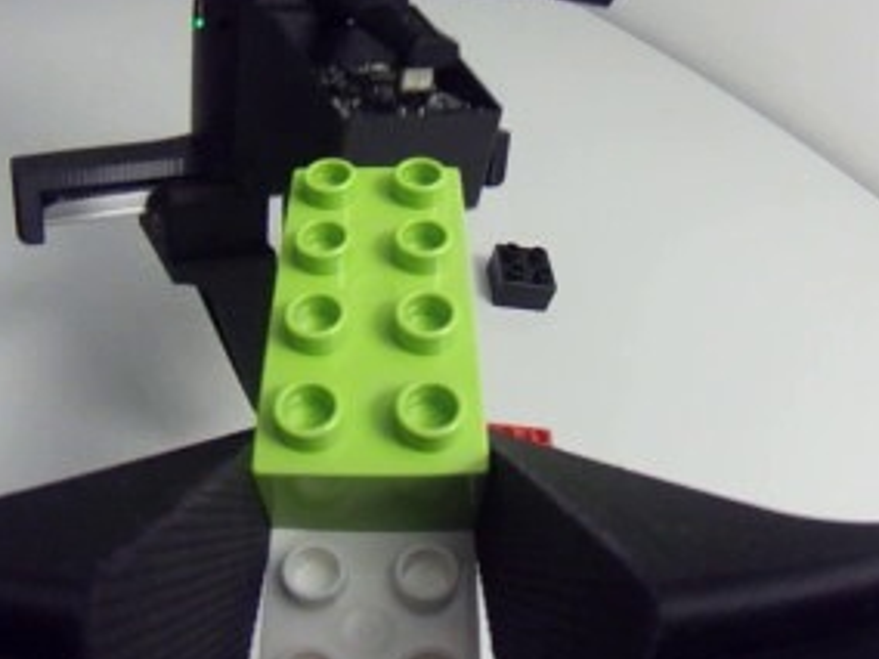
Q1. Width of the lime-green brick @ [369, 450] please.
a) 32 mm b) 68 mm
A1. a

